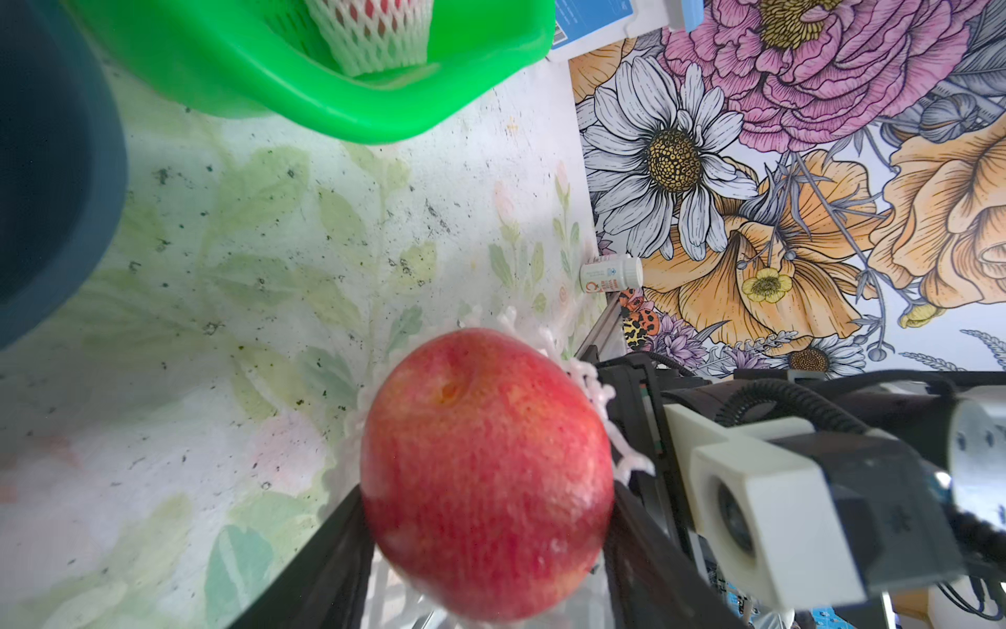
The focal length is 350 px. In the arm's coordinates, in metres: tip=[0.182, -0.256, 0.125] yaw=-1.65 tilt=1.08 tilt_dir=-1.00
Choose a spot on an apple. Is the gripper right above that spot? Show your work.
Apple: at (487, 488)
Spot straight below the gripper: (274, 437)
Offset right in the image ≈ -0.022 m, after correcting for the viewing angle (in raw pixels, the point is right of the landing spot)
Offset up in the image ≈ 0.014 m, after correcting for the viewing angle (in raw pixels, the point is below the landing spot)
Image right, in the arm's axes = (cos(yaw), sin(yaw)) = (cos(-1.65), sin(-1.65)) = (-0.079, -0.997)
Image up, in the arm's axes = (-sin(yaw), cos(yaw)) = (0.997, -0.079)
Move = offset right × image right + offset up × image up = -0.022 × (-0.079, -0.997) + 0.014 × (0.997, -0.079) = (0.016, 0.021) m
Target = tip + move = (0.182, -0.256) + (0.016, 0.021) = (0.198, -0.235) m
Length of the move = √(0.016² + 0.021²) = 0.026 m
Lined up (within 0.02 m)? 0.026 ≥ 0.02, so no
